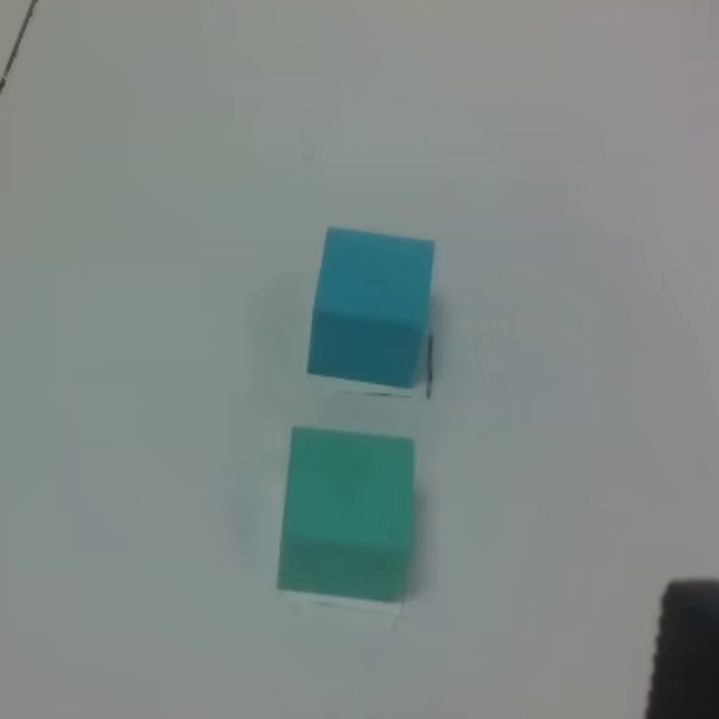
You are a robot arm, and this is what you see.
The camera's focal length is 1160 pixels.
Teleop here, how wide is the teal-green cube at (x=345, y=512) so I can set the jaws (centimetres)?
4.1

